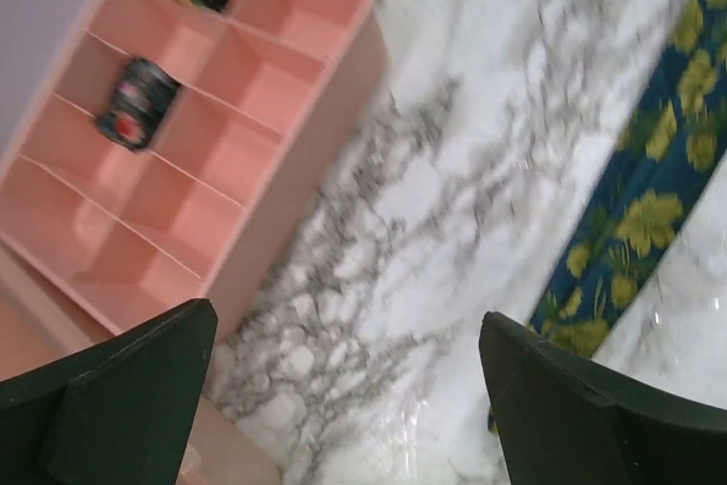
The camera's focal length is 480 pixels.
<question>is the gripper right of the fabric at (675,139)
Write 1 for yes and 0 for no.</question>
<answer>0</answer>
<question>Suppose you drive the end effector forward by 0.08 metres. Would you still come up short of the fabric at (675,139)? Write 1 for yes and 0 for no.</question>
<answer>1</answer>
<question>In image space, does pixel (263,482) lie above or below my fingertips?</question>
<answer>below</answer>
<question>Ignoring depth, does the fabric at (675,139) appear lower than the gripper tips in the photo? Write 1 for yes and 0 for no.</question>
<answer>0</answer>
